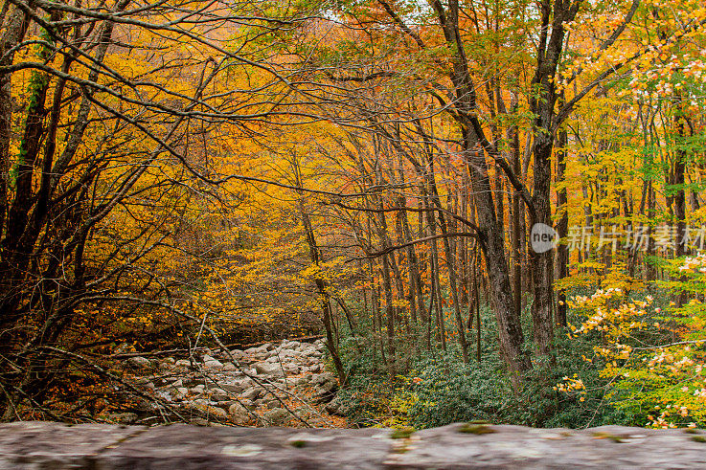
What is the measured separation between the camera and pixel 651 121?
14.2 meters

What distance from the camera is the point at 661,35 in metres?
11.0

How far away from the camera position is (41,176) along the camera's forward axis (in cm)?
587

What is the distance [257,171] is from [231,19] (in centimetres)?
919

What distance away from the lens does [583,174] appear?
13.4 m

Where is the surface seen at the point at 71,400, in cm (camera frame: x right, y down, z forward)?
(-340, 200, 607)

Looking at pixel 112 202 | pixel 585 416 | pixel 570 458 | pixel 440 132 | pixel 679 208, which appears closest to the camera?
pixel 570 458

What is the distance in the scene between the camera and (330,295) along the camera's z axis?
1537cm

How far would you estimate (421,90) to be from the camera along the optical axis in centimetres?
708

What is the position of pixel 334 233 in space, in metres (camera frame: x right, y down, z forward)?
(-0.60, -0.06, 16.59)

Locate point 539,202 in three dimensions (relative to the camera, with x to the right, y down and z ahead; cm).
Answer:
(411, -71, 1090)

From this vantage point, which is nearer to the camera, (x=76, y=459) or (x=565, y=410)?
(x=76, y=459)

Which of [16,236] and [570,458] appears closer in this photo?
[570,458]

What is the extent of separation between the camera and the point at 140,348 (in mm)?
7930

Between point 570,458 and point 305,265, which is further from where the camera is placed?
point 305,265

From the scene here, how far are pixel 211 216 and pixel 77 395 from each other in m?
3.79

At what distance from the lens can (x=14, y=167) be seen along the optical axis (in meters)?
5.77

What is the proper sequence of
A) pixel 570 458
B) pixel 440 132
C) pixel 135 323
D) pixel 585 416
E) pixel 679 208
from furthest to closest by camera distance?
pixel 440 132 > pixel 679 208 > pixel 585 416 > pixel 135 323 > pixel 570 458

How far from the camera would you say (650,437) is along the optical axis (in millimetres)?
1147

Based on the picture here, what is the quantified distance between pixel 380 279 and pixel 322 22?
1264cm

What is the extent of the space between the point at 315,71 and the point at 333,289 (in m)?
11.2

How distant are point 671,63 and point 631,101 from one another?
513 cm

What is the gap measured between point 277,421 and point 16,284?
3251 millimetres
